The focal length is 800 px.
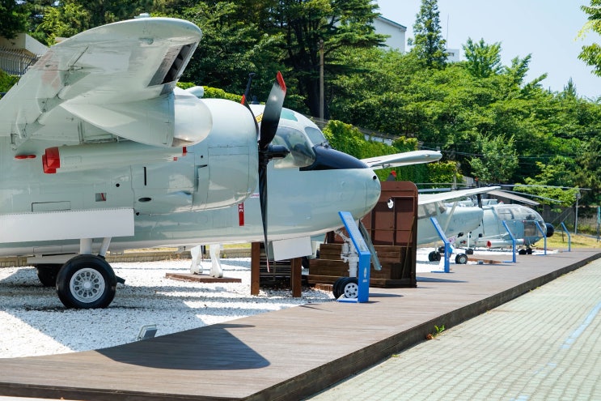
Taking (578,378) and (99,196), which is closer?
(578,378)

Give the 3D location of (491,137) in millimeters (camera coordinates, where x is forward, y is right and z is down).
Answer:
(72250, 17168, -5674)

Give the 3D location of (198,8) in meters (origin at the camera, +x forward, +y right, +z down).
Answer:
(49.06, -6.22, -11.71)

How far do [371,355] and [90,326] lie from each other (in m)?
3.91

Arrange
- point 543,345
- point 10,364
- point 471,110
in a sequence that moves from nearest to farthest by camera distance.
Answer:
point 10,364, point 543,345, point 471,110

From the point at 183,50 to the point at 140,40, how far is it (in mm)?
710

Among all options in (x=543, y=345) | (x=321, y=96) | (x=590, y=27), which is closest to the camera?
(x=543, y=345)

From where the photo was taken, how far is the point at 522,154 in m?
75.2

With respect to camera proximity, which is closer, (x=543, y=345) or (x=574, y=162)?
(x=543, y=345)

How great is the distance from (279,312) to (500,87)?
70.1 metres

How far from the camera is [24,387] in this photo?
6.62 metres

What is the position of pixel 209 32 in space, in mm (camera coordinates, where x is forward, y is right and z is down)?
(46375, -5276, -9666)

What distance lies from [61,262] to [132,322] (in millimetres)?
3788

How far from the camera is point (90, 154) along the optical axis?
37.6 feet

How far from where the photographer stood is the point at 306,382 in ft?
24.5

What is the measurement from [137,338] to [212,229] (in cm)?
532

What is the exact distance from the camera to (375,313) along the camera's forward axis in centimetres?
1255

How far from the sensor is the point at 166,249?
29.2 meters

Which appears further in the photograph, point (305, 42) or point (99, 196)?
point (305, 42)

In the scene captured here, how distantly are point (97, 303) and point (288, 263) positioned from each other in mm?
5596

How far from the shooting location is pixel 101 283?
1257 cm

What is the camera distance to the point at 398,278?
18422 mm

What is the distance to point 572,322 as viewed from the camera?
1420 cm
